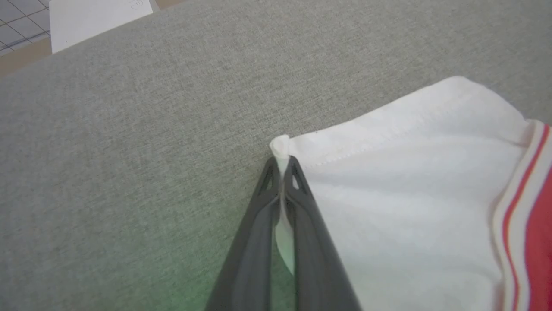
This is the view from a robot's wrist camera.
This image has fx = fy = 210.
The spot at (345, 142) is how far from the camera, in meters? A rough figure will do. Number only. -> 0.11
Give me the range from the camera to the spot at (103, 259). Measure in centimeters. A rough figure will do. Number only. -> 8
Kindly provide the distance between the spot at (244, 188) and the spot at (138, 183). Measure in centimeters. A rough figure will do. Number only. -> 5
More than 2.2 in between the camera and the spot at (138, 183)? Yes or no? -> yes
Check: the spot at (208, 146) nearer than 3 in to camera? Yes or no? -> no
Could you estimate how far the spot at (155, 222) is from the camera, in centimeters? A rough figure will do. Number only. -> 9
